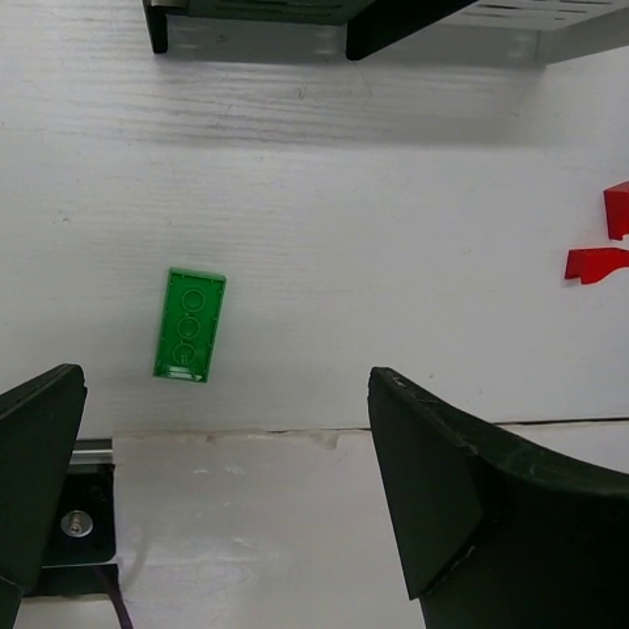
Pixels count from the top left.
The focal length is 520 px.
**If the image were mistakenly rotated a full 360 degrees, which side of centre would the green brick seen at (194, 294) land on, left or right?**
left

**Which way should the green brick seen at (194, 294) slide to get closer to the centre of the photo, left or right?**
right

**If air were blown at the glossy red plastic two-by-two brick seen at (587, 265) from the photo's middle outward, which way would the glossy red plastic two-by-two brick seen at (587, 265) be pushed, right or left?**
right

